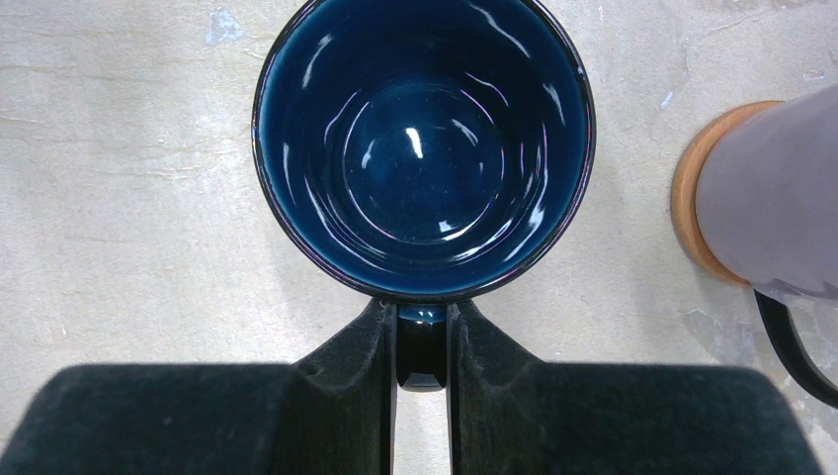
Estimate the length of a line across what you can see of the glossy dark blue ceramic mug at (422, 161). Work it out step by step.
Real span ≈ 8.9 cm
Endpoints: (256, 161), (591, 161)
Apparent span = 591 - 256 = 335 px
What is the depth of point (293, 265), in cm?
20.8
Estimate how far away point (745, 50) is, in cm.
20.4
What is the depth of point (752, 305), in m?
0.214
